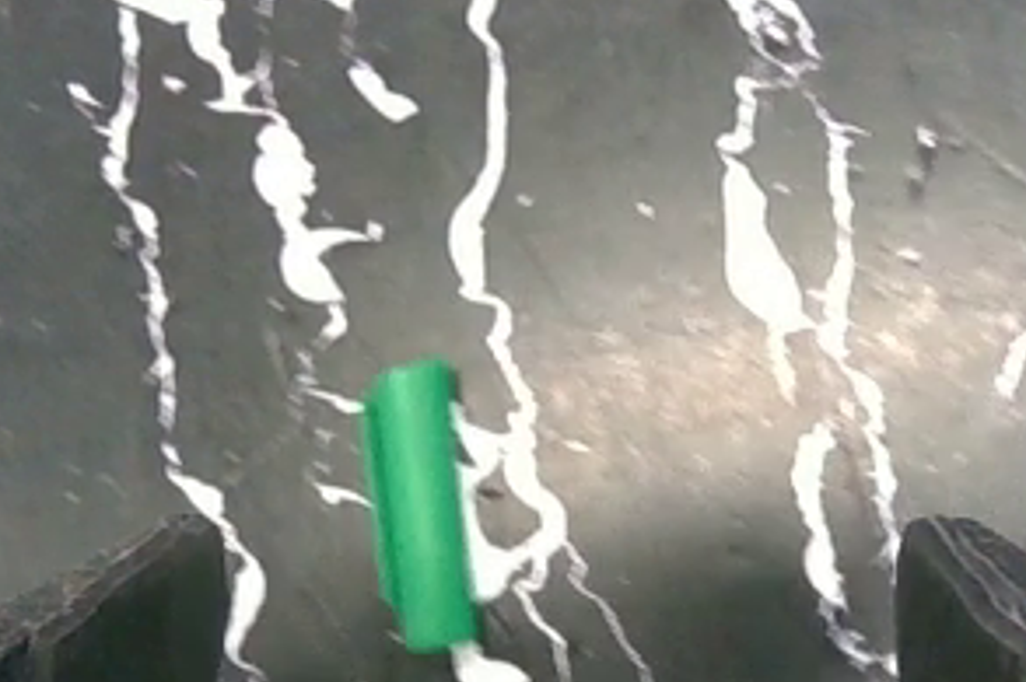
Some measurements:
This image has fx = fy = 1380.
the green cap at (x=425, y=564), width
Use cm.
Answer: Looks like 1.3cm.
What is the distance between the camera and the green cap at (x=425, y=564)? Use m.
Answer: I'd say 0.199m.
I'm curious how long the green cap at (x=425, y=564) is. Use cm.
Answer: I make the green cap at (x=425, y=564) about 4.1cm.
